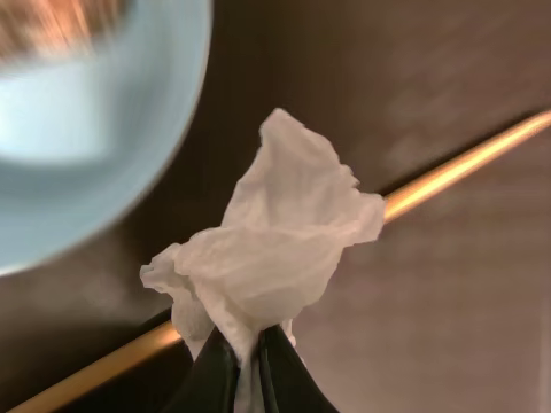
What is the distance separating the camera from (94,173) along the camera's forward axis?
12.1cm

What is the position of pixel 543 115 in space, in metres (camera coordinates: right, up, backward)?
(0.118, 0.040, -0.173)

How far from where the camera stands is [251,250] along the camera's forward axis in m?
0.098

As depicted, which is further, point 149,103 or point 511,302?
point 511,302

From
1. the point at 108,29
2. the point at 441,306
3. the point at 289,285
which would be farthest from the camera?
the point at 441,306

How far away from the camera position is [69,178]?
0.120 m

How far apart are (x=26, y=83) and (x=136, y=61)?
0.036 m

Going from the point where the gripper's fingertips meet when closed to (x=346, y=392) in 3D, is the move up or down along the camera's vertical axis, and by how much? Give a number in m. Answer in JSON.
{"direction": "down", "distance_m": 0.045}

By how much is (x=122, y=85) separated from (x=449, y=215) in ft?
0.461

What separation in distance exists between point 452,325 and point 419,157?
7.5 cm

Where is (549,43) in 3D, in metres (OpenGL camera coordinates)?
(0.119, 0.072, -0.171)

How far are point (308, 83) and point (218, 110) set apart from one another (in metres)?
0.037

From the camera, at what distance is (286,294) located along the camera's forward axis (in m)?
0.096

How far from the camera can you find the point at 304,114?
0.148 metres

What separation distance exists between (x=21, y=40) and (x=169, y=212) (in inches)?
2.81

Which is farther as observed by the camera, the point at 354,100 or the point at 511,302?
the point at 511,302

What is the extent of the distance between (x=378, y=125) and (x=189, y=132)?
0.248ft

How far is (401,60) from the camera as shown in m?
0.155

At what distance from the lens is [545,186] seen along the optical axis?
17.5 centimetres

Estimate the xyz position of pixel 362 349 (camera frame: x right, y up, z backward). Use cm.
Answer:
(3.6, -6.0, -16.0)

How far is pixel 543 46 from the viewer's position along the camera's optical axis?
170 millimetres

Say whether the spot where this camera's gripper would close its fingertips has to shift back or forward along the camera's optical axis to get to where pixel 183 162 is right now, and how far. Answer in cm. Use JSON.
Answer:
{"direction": "forward", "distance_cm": 4.3}

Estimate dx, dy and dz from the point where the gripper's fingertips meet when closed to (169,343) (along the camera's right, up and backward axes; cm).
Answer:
(-3.3, -1.9, -4.5)

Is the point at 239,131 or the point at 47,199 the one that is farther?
the point at 239,131

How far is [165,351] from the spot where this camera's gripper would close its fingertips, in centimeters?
6.1

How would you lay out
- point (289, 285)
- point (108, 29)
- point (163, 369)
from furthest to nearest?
point (163, 369) → point (108, 29) → point (289, 285)

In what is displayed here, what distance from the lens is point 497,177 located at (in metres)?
0.169
